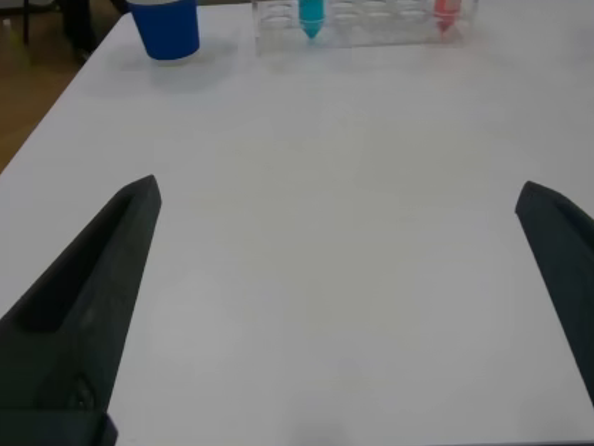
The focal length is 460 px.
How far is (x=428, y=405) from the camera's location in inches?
8.71

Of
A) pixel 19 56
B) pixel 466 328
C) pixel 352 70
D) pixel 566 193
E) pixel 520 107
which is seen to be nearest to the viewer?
pixel 466 328

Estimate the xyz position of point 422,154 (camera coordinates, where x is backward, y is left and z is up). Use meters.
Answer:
(-0.364, -0.100, 0.054)

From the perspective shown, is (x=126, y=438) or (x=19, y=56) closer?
(x=126, y=438)

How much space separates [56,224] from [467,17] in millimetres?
471

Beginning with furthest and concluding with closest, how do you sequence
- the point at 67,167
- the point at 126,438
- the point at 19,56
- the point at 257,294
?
the point at 19,56
the point at 67,167
the point at 257,294
the point at 126,438

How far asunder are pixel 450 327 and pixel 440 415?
50 mm

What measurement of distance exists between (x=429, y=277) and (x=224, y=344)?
126 mm

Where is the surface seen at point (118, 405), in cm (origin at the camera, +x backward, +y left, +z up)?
(-22.9, 8.8, -9.0)

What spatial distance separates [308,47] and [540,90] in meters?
0.245

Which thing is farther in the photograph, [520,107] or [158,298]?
[520,107]

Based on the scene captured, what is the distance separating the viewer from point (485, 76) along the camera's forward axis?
450 millimetres

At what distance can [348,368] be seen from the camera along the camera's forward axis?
23.7 centimetres

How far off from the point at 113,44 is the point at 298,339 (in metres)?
0.461

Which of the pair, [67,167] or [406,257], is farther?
[67,167]

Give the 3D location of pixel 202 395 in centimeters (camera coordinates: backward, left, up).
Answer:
(-23.1, 4.7, -8.6)

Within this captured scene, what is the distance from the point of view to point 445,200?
0.325m

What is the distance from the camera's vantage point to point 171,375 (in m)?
0.239

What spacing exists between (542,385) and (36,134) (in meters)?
0.431

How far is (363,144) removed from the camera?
1.237ft

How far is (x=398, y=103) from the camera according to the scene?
0.422 m

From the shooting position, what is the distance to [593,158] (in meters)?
0.350

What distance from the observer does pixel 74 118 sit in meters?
0.427
